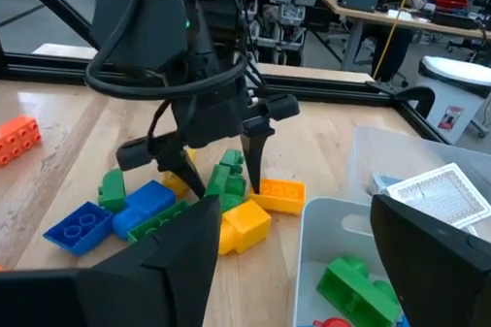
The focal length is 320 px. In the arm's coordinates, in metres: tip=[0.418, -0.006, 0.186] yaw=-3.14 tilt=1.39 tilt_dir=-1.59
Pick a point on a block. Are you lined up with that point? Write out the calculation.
Block: pixel (15, 137)
Spot straight below the gripper: below the image
Gap right in the image ≈ -0.284 m
Gap up in the image ≈ 0.225 m
Image right, in the arm's axes = (cos(yaw), sin(yaw)) = (cos(-3.14), sin(-3.14)) = (-1.000, -0.002)
Image up, in the arm's axes = (-sin(yaw), cos(yaw)) = (0.002, -1.000)
Move = gap right · image right + gap up · image up = -0.284 · (-1.000, -0.002) + 0.225 · (0.002, -1.000) = (0.284, -0.224) m
Goal = tip + move = (0.418, -0.006) + (0.284, -0.224) = (0.702, -0.230) m
Distance to move = √(0.284² + (-0.224)²) = 0.362 m
Lined up (within 0.02 m)? 0.362 ≥ 0.02, so no
